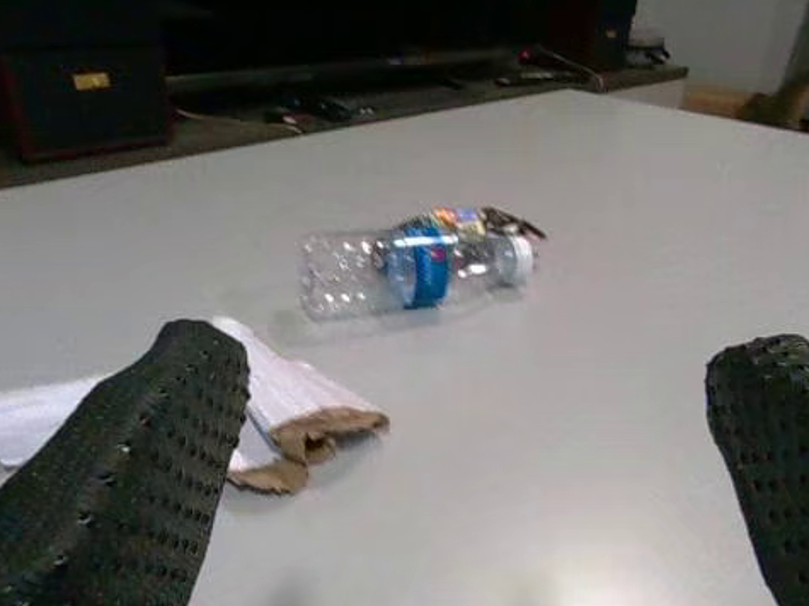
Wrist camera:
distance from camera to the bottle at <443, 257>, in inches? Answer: Around 15.5 in.
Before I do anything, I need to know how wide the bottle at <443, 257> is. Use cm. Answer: Roughly 5.1 cm.
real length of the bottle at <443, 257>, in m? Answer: It's about 0.142 m long.
